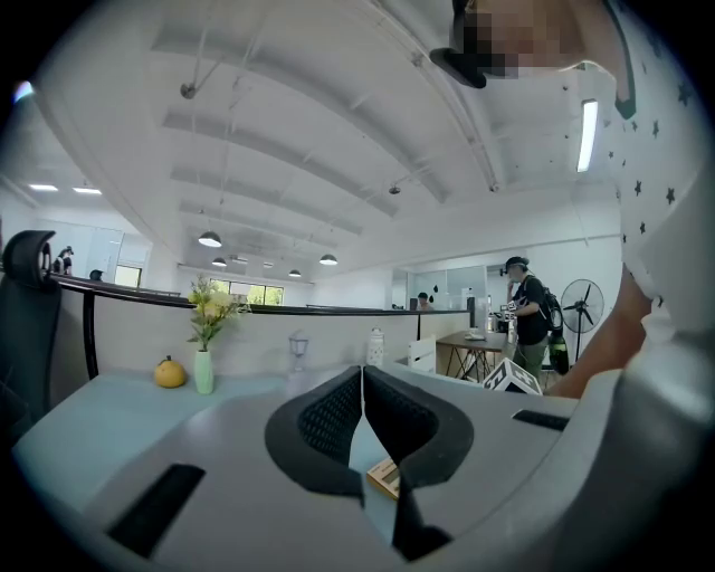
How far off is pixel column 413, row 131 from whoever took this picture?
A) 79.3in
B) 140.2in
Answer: A
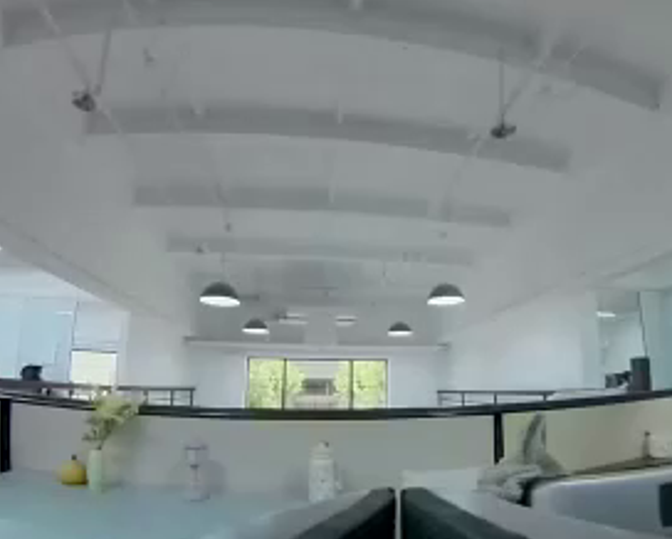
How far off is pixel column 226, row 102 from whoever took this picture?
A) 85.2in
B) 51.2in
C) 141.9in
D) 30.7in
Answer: C
